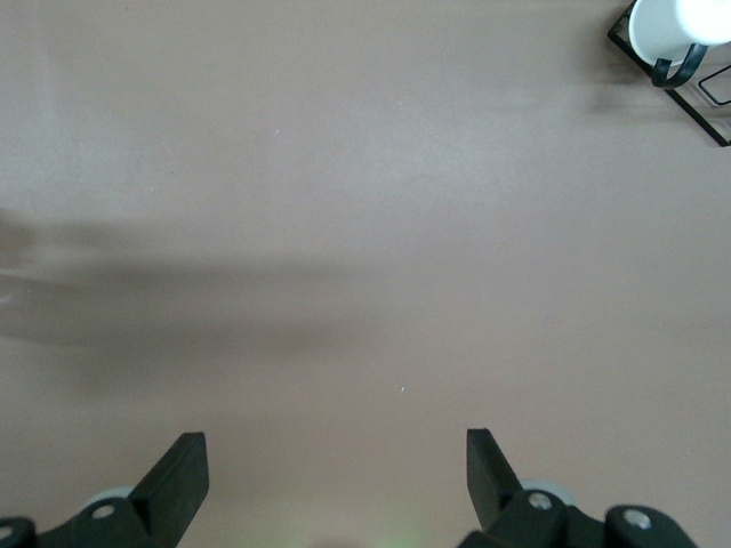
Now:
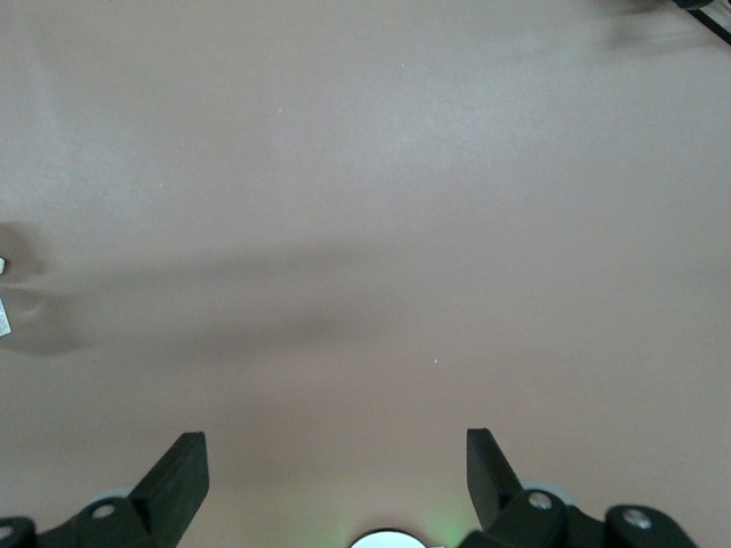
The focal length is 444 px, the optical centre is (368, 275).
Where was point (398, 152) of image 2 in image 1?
[386, 184]
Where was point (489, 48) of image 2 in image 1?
[481, 98]
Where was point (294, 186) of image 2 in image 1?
[282, 205]
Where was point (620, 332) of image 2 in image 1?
[581, 378]
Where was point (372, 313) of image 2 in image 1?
[345, 335]
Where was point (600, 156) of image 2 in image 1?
[575, 210]
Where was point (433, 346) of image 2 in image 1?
[401, 374]
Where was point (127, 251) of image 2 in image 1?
[109, 249]
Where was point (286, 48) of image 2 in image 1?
[290, 74]
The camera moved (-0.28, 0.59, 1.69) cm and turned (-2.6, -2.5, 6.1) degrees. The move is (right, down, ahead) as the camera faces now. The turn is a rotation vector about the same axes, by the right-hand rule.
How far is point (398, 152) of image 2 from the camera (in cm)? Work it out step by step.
Same point in image 1: (386, 184)
Lens distortion: small
Without the rotation = (386, 184) rotated by (2.6, 2.5, -6.1) degrees = (395, 160)
Disparity in y = 160 - 152 = 8 px, too small to triangulate
Depth by eye ≈ 56.5 cm
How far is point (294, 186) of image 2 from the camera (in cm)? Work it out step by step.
Same point in image 1: (282, 205)
Lens distortion: small
Without the rotation = (282, 205) rotated by (2.6, 2.5, -6.1) degrees = (293, 193)
Disparity in y = 193 - 186 = 7 px, too small to triangulate
Depth by eye ≈ 57.7 cm
